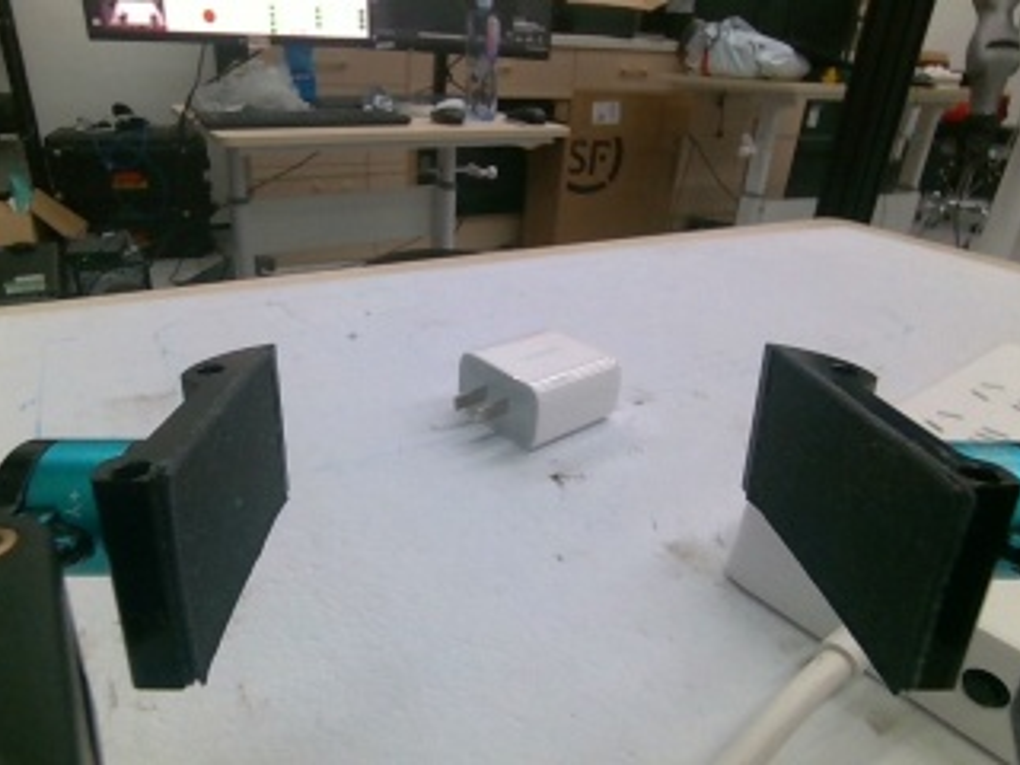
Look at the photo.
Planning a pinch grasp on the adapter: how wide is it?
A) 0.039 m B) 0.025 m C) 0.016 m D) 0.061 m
D) 0.061 m
